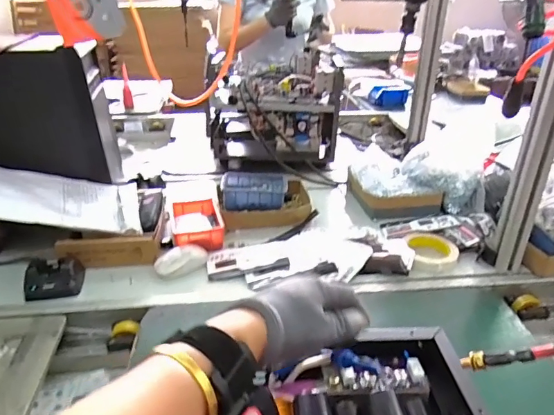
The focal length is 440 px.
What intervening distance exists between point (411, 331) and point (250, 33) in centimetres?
142.8

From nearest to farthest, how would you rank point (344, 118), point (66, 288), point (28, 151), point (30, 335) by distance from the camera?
point (30, 335) → point (66, 288) → point (28, 151) → point (344, 118)

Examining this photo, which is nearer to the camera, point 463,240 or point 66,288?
point 66,288

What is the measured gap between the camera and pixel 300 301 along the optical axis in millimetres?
324

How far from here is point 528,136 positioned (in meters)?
0.711

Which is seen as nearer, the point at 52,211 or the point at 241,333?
the point at 241,333

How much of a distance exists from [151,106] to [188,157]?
1.829 feet

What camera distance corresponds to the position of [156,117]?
1.697 metres

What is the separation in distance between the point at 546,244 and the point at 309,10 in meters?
1.225

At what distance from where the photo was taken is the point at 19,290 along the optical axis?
0.737 meters

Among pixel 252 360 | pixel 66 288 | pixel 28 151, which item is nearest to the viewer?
pixel 252 360

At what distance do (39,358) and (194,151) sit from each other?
2.820ft

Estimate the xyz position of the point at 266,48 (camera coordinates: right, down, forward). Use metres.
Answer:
(-0.038, -0.602, 1.666)

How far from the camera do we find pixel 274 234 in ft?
2.964

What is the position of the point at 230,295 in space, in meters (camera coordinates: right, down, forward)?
(-0.077, 0.147, 0.732)

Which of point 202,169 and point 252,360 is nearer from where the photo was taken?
point 252,360

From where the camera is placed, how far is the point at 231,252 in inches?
32.60

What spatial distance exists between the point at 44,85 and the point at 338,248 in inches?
26.10

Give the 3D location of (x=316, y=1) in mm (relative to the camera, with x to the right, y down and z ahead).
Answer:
(148, -780, 1665)

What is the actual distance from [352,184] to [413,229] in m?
0.201

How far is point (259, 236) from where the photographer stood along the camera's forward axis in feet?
2.966

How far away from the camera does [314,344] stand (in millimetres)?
319

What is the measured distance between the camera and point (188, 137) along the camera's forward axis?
1444mm
